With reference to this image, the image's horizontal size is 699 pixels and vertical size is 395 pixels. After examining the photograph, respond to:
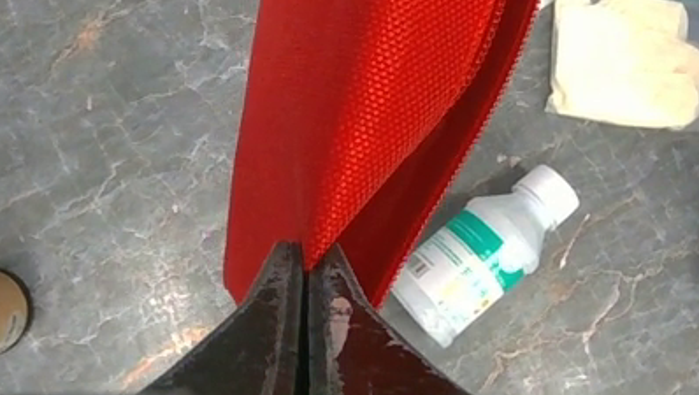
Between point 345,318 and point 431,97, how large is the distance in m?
0.045

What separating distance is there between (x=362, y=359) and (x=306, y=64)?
65 millimetres

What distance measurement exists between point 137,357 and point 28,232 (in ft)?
0.283

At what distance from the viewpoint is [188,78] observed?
40.0 centimetres

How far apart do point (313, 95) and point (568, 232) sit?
0.309 metres

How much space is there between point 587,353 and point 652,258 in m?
0.062

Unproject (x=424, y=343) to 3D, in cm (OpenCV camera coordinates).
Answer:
(3.9, 7.6, 40.4)

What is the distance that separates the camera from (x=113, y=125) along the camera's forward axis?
0.395m

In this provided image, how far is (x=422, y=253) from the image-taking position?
1.227 ft

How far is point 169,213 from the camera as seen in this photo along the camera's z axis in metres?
0.396

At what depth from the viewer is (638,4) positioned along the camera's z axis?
40.8cm

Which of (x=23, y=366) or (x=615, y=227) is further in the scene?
(x=615, y=227)

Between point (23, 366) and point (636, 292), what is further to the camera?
point (636, 292)

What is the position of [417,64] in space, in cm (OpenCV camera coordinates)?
(1.1, -2.2, 12.7)

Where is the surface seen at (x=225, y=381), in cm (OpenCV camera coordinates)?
(-1.3, 1.9, 8.1)

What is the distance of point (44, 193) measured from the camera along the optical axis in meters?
0.391

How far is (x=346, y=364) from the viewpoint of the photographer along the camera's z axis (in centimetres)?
8.7

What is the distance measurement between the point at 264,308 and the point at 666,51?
0.364m

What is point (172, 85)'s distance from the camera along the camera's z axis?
39.9 cm

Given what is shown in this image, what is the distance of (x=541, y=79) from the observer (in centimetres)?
41.5
